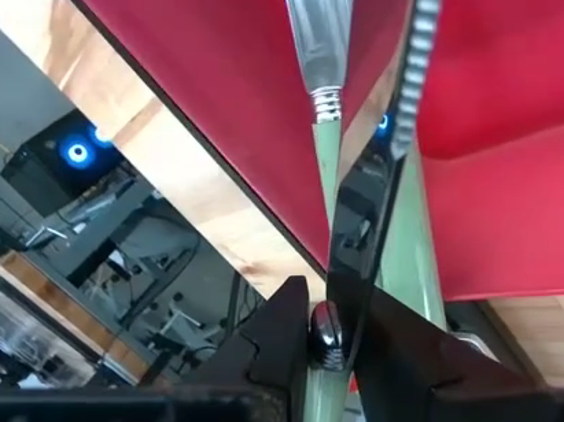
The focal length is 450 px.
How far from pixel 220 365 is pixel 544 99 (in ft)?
0.455

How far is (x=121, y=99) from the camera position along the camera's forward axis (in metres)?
0.277

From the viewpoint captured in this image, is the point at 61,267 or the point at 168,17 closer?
the point at 168,17

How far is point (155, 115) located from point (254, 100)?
134 mm

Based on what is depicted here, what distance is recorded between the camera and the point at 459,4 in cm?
13.9

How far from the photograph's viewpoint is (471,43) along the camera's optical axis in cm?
14.5

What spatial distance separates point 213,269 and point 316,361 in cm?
210.7

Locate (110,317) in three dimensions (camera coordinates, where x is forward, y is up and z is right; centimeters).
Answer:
(111.9, -26.9, -43.2)

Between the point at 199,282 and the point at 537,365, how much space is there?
2.106 meters

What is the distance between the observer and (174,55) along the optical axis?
0.477ft

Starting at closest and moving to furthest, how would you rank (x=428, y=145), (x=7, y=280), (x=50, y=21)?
1. (x=428, y=145)
2. (x=50, y=21)
3. (x=7, y=280)

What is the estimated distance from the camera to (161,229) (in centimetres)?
213.3

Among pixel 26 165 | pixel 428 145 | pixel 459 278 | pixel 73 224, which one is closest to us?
pixel 459 278

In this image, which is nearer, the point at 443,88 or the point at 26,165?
the point at 443,88

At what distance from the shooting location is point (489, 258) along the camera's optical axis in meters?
0.141

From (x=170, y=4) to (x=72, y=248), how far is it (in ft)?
3.674

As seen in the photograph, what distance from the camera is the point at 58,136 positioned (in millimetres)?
1479

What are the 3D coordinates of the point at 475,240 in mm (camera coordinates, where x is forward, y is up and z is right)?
(147, -10, 65)

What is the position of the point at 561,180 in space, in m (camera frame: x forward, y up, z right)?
(0.140, 0.010, 0.089)

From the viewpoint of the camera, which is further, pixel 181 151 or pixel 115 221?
pixel 115 221

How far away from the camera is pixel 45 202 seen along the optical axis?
1642 millimetres

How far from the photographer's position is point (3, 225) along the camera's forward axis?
11.192 ft
